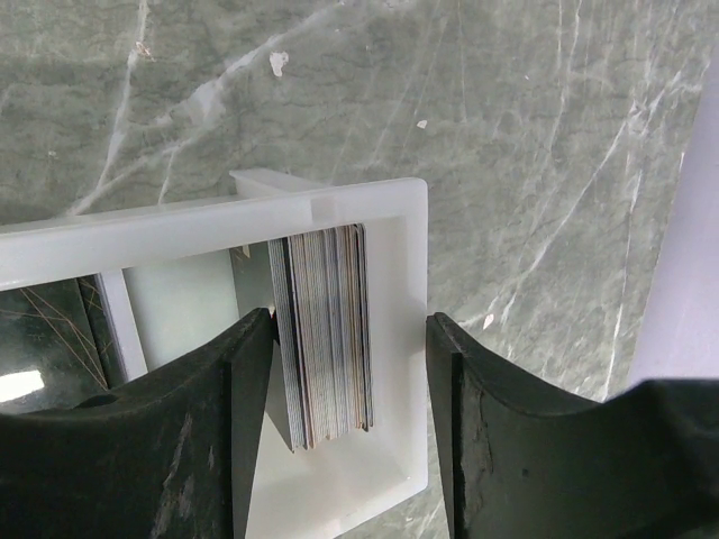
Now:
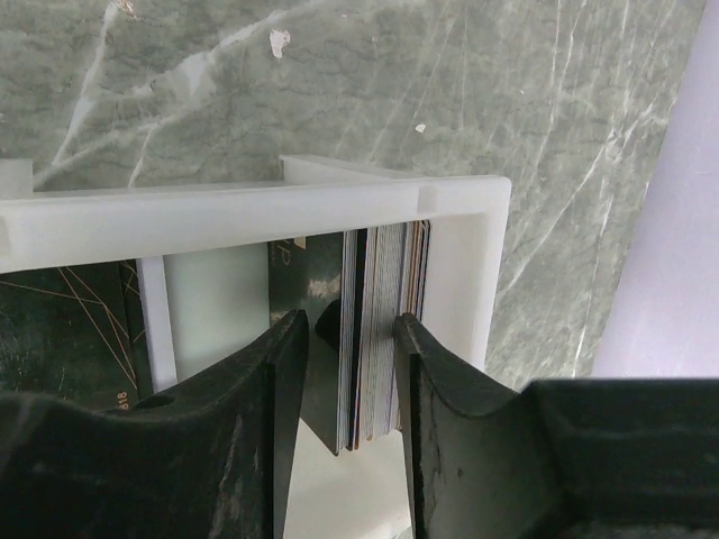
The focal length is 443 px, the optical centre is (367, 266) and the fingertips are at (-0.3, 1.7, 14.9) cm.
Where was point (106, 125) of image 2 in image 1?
[136, 152]
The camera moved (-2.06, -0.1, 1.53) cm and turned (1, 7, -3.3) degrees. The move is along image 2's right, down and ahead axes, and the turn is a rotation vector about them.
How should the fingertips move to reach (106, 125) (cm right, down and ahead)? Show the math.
In image 1: (136, 152)
Lens distortion: small
Without the rotation = (136, 152) rotated by (-1, -7, 3.3) degrees = (71, 136)
Disparity in x = 71 - 106 = -35 px
Pixels from centre = 71 - 367 = -296 px
Depth = (focal length * move right - pixels from centre * move ahead) / disparity = (443 * (-2.06) - (-296) * 1.53) / (-35) = (-912.58 - (-452.88)) / (-35) = -459.7 / (-35) = 13.1 cm
Right of the camera = (x - centre x) * depth / focal length = (106 - 367) * 13.1 / 443 = -7.7 cm
Down from the camera = (y - centre y) * depth / focal length = (125 - 266) * 13.1 / 443 = -4.2 cm
Offset = (right, down, depth) - fingertips = (-7.7, -4.2, 13.1) - (-0.3, 1.7, 14.9) = (-7.4, -5.9, -1.8) cm
Would closing now pinch that exact spot? no
